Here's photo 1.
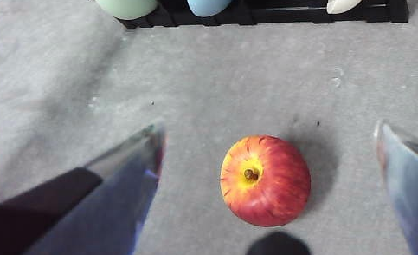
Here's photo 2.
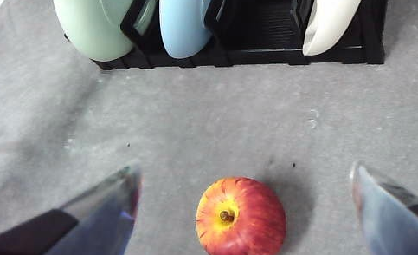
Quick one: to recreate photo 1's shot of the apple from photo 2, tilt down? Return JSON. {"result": "yes"}
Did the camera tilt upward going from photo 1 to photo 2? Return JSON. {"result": "yes"}
